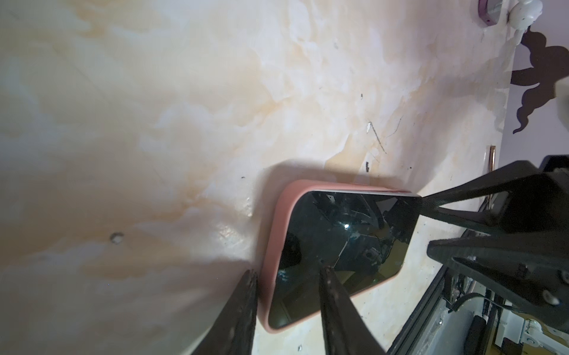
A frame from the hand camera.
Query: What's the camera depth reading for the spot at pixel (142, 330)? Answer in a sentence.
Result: It's about 72 millimeters away.
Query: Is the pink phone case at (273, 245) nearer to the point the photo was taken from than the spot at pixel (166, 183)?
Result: Nope.
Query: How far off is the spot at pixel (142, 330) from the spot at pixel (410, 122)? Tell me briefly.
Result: ~211 millimeters
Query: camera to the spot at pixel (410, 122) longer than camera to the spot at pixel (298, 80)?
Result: Yep.
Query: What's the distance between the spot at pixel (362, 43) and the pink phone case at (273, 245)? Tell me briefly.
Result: About 122 millimeters, straight-line.
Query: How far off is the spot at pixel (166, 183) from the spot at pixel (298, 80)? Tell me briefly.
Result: approx 72 millimeters
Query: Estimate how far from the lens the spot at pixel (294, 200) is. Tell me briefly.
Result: Estimated at 89 millimeters.
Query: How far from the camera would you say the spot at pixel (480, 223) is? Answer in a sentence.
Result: The depth is 171 millimeters.
